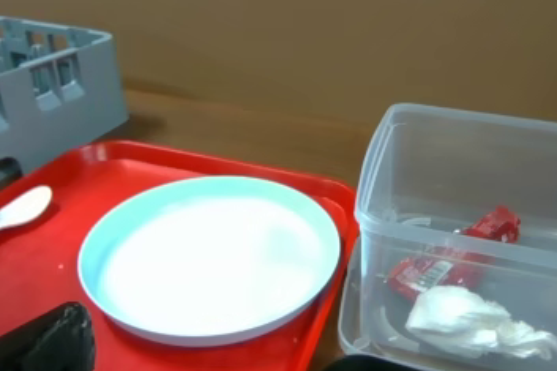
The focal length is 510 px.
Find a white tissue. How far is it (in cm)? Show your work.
Pixel: (461, 322)
Endpoints: (417, 302), (532, 356)
Span in pixels = √((532 − 417)² + (356 − 302)²) = 127 px
Real span ≈ 7.0 cm
Depth = focal length × real span ÷ span in pixels = 510 × 7.0 ÷ 127 = 28.1 cm
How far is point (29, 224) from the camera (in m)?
0.41
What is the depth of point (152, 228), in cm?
41.2
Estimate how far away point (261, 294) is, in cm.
35.4
